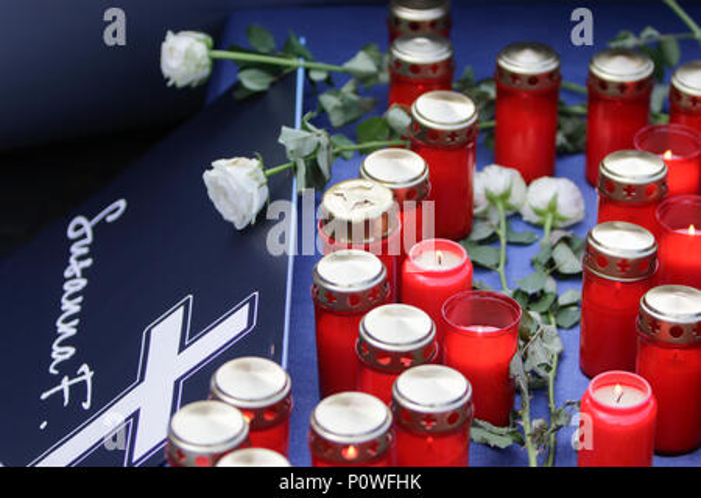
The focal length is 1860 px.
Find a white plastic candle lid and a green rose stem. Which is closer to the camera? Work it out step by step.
White plastic candle lid: pixel (251, 382), depth ≈ 141.4 cm
Green rose stem: pixel (341, 150), depth ≈ 181.3 cm
Depths: 141.4 < 181.3
Closer to the camera: white plastic candle lid
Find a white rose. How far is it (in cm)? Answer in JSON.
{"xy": [237, 189], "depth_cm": 166.8}
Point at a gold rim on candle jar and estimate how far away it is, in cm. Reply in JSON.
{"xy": [432, 399], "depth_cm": 139.1}
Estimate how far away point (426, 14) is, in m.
1.938
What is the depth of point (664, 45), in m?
1.980
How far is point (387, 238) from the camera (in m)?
1.585
